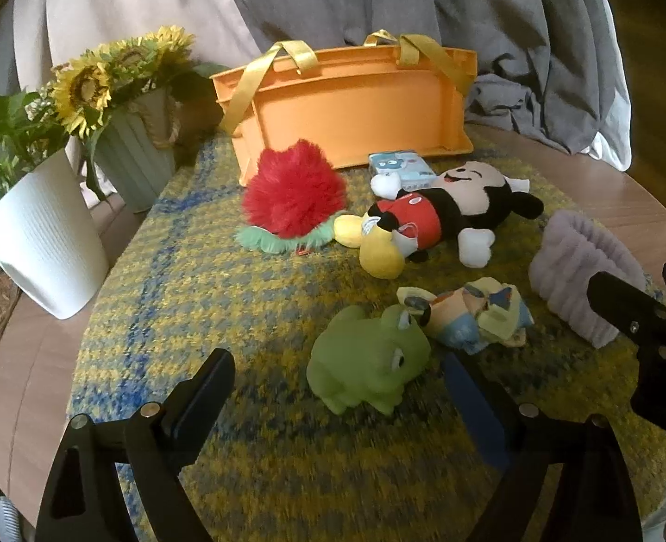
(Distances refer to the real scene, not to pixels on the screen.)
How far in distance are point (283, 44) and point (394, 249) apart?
0.221 metres

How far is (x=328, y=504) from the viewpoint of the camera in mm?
95

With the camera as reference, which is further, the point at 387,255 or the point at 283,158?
the point at 283,158

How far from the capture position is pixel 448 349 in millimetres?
143

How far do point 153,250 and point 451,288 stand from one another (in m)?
0.279

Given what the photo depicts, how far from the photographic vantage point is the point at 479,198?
17.4 cm

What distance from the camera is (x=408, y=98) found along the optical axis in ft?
0.858

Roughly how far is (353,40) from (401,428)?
529 mm

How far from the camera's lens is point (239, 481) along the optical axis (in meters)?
0.105

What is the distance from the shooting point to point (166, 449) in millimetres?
57

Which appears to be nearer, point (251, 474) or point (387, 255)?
point (251, 474)

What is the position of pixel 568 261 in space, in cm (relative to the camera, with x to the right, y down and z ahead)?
(13.5, -0.6, 12.3)

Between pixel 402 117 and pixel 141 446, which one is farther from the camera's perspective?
pixel 402 117

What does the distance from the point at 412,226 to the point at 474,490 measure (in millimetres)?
153

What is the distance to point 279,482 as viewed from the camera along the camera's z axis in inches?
4.10

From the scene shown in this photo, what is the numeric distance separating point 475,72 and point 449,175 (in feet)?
0.566

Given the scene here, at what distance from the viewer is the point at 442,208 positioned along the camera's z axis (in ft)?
0.578

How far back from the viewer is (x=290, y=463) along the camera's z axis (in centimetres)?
11.1

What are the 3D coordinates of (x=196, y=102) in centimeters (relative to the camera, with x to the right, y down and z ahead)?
(-24.5, -30.1, 40.2)

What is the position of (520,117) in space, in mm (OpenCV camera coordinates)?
(362, -299, 402)

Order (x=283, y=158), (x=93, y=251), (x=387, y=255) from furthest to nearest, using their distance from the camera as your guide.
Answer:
(x=93, y=251) > (x=283, y=158) > (x=387, y=255)

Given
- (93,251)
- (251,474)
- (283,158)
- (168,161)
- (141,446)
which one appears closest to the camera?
(141,446)

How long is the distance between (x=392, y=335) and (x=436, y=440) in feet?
0.193
